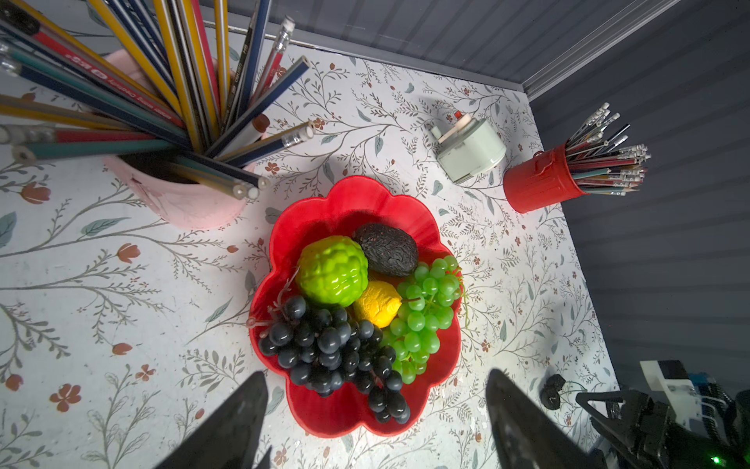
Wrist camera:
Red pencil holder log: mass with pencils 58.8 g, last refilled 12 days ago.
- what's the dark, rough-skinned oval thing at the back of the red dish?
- It looks like an avocado, possibly a fake one.
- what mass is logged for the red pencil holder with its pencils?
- It's logged at 58.8 g.
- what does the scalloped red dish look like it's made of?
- Shiny plastic, by the look of it
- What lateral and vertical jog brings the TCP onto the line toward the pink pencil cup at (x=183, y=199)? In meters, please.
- Move 0.131 m to the left and 0.026 m up to align with the pink pencil cup at (x=183, y=199).
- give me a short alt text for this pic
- A red flower-shaped bowl of fruit on a floral-patterned surface, with cups of pencils nearby.
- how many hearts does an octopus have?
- Three
